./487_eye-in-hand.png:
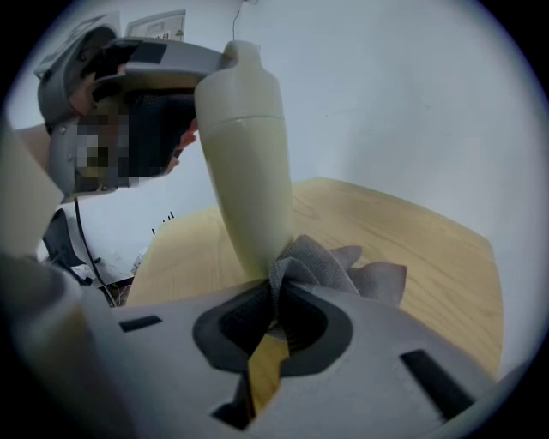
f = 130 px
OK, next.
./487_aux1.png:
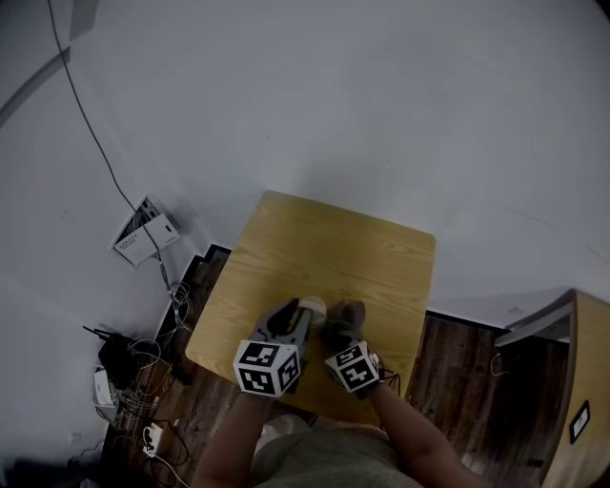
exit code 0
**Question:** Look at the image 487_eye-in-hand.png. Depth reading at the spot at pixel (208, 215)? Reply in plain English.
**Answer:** The range from the camera to the spot at pixel (208, 215) is 0.315 metres.

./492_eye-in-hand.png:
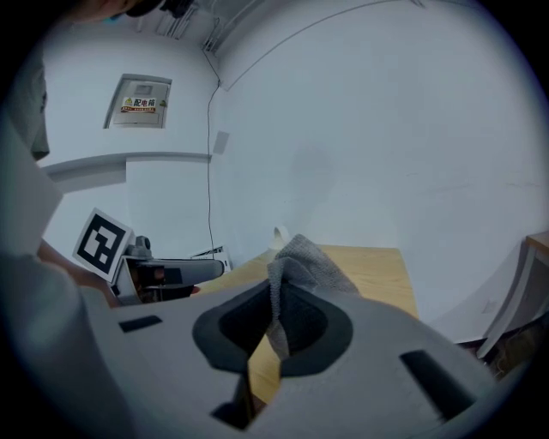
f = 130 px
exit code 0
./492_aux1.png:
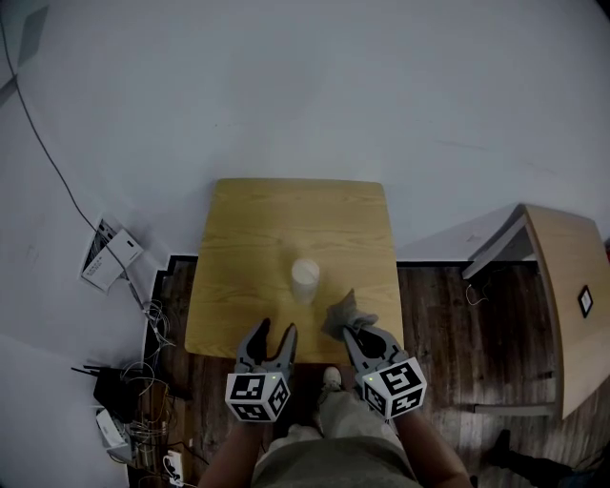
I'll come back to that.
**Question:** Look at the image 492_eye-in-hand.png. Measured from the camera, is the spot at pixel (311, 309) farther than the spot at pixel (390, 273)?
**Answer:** nope

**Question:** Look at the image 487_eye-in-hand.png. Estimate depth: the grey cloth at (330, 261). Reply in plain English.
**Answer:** The grey cloth at (330, 261) lies at roughly 0.107 metres from the camera.

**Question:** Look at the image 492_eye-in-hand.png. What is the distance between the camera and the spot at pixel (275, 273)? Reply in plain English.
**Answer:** By my estimate, the spot at pixel (275, 273) is 0.097 metres from the camera.

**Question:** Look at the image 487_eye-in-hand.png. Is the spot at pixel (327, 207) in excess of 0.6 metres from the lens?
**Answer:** nope

